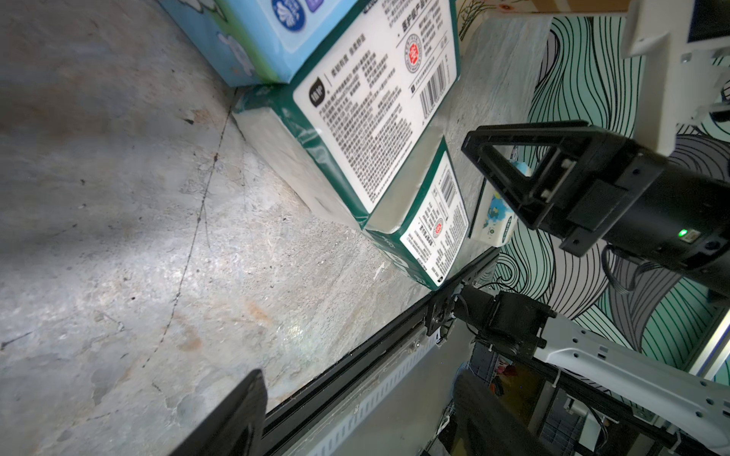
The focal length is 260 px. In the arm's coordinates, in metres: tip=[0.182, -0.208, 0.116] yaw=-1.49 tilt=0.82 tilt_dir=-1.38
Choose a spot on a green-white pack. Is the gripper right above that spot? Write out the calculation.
Green-white pack: at (335, 127)
Spot straight below the gripper: (235, 270)
Error right in the picture ≈ 0.036 m
Error up in the picture ≈ 0.080 m
Picture right, in the arm's axes = (cos(yaw), sin(yaw)) = (cos(-1.49), sin(-1.49)) = (0.081, -0.997)
Picture up, in the arm's axes = (-sin(yaw), cos(yaw)) = (0.997, 0.081)
Move = error right × picture right + error up × picture up = 0.036 × (0.081, -0.997) + 0.080 × (0.997, 0.081) = (0.083, -0.029) m
Target = tip + move = (0.182, -0.208) + (0.083, -0.029) = (0.265, -0.237) m
Length of the move = √(0.083² + (-0.029)²) = 0.088 m
Lined up (within 0.02 m)? 0.088 ≥ 0.02, so no
